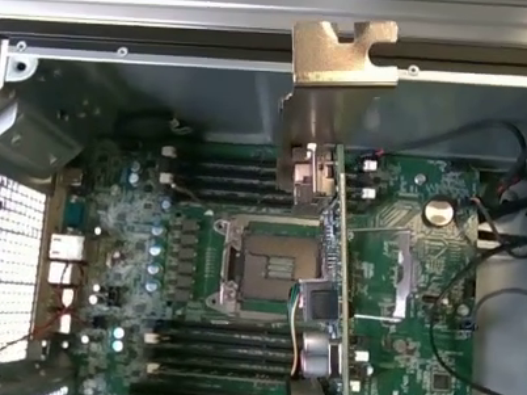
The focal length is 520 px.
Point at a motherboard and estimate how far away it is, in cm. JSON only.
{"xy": [195, 259], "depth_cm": 38.3}
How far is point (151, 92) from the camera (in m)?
0.297
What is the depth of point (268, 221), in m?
0.384
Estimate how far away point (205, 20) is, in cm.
42.7
